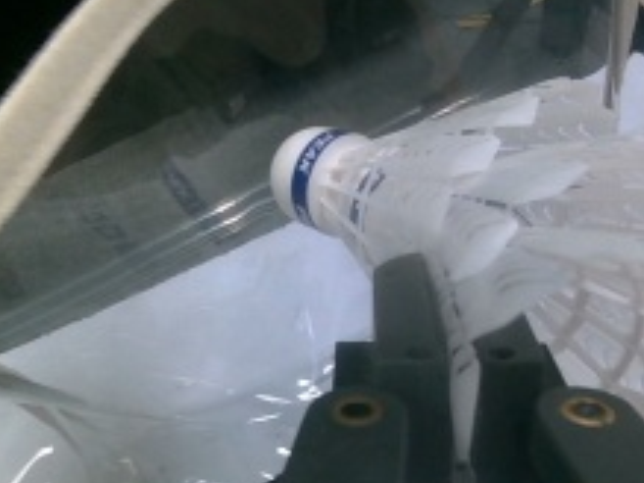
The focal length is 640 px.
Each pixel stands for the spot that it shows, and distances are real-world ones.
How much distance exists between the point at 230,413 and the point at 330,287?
76 mm

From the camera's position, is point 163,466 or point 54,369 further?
point 54,369

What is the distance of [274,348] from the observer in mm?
293

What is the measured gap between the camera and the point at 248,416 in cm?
27.4

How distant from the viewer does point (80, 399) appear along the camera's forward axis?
0.970ft

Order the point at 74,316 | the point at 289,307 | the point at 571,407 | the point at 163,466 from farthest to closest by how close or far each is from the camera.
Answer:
the point at 74,316 → the point at 289,307 → the point at 163,466 → the point at 571,407

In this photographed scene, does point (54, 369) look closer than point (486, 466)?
No

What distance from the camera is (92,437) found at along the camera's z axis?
0.286 metres

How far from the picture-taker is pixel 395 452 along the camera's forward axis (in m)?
0.063

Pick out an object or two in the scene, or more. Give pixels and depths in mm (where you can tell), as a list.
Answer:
- webbing strap (4, 192): 101 mm
- white feathered shuttlecock (577, 254)

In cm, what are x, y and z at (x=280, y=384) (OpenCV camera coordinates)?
(-1.7, 6.3, 28.1)

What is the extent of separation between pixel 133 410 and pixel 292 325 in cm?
7.9

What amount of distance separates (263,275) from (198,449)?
0.092 metres

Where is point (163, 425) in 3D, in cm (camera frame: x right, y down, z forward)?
(-6.8, 8.0, 28.0)

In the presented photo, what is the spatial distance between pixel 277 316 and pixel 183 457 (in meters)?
0.075

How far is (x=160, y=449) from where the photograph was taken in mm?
273

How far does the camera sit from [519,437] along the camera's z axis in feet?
0.248

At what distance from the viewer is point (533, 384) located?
0.249 feet
